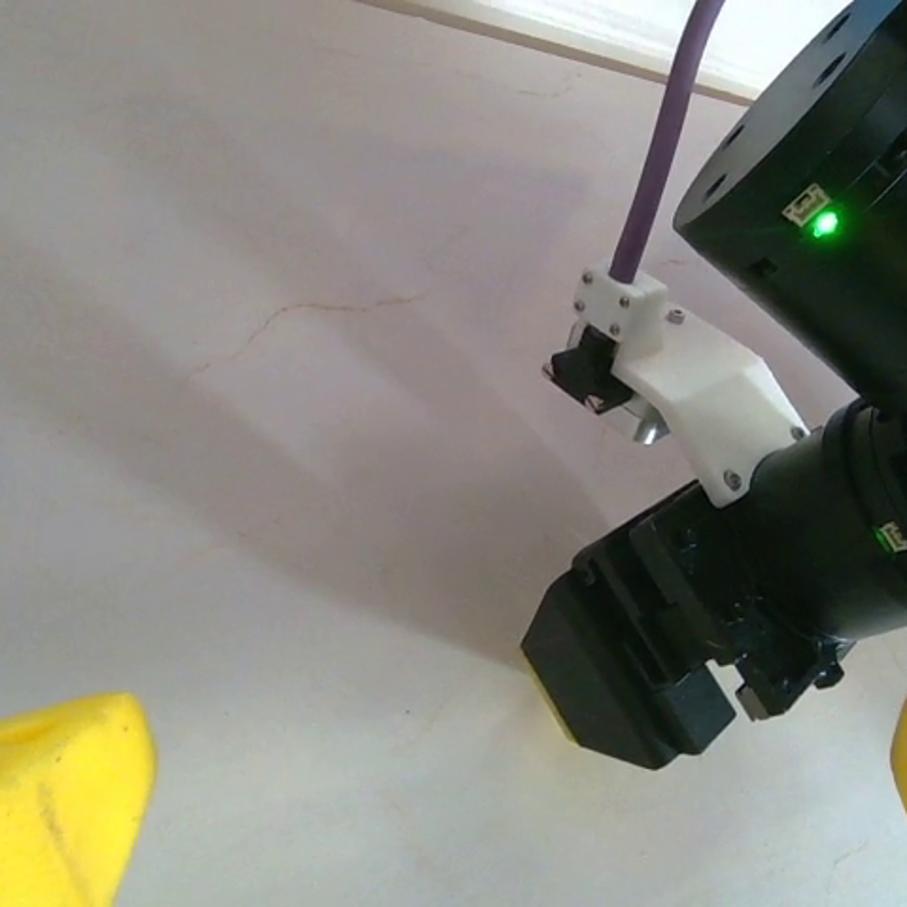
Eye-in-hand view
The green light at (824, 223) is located 3.8 inches from the end effector's fingertips.
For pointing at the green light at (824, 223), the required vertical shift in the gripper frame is up.
